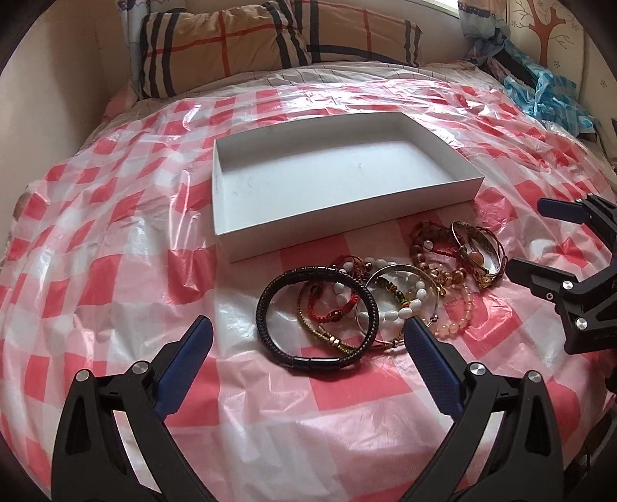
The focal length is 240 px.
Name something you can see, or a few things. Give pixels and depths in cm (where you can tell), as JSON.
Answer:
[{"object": "black braided bracelet", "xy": [266, 305]}, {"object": "empty white box", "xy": [266, 228], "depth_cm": 17.9}, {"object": "white bead bracelet", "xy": [401, 311]}, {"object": "red-checked plastic sheet", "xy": [96, 278]}]

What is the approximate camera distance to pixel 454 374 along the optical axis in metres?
0.063

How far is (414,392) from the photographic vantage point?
0.111 metres

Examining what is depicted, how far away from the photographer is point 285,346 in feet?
0.484

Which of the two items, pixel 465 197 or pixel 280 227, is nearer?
pixel 280 227

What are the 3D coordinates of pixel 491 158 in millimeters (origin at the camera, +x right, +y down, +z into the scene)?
(281, -140, 258)

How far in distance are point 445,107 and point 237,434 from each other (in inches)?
27.64

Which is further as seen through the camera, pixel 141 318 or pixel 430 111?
pixel 430 111

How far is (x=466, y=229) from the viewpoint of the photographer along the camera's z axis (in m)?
0.211

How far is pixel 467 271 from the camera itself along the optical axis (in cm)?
17.8

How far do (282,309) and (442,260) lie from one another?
0.477ft

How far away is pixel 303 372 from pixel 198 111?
62.9 cm

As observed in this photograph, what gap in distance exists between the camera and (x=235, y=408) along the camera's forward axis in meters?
0.105

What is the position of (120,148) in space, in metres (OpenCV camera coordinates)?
(-0.462, -0.256, 0.412)

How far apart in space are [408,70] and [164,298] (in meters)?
0.933

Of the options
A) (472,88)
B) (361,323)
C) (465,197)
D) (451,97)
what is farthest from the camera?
(472,88)

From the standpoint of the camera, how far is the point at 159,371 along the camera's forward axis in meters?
0.065

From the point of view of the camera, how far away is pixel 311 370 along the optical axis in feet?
0.434
